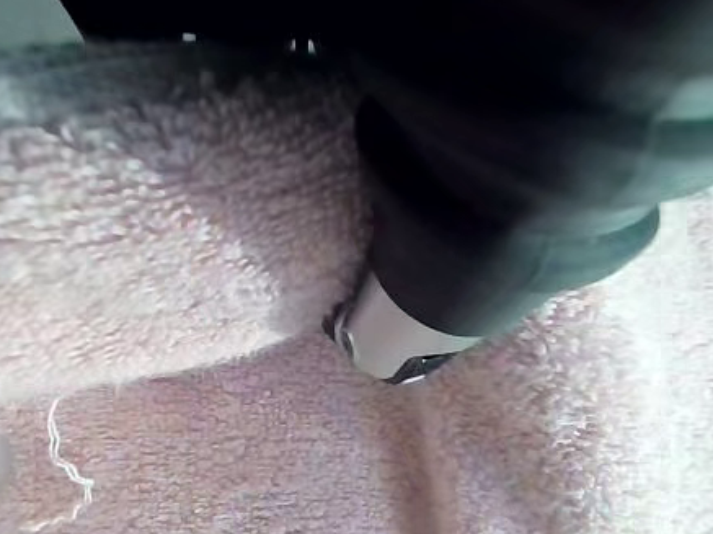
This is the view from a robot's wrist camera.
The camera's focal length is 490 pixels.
How much distance separates the camera from the spot at pixel <248, 373> in inches? Use a full sentence.
Answer: Along the camera's viewing axis, the spot at pixel <248, 373> is 4.7 inches out.
From this vantage point, how far off is the spot at pixel <157, 40> in inches? Use a full sentence.
Answer: The spot at pixel <157, 40> sits 3.4 inches from the camera.
How far is the spot at pixel <292, 394> from me, looking through this camera in inches? Use a full sentence.
Answer: From the viewpoint of this photo, the spot at pixel <292, 394> is 4.9 inches away.
In terms of depth, which comes first from the camera: the spot at pixel <328, 410> or the spot at pixel <374, 258>? Use a full sentence.
Answer: Between the spot at pixel <328, 410> and the spot at pixel <374, 258>, the lens is nearest to the spot at pixel <374, 258>.
Compute the norm of the vector from the spot at pixel <374, 258> to the spot at pixel <340, 382>. (in inches) Use a full sentence.
Answer: The 3D distance between the spot at pixel <374, 258> and the spot at pixel <340, 382> comes to 1.9 inches.
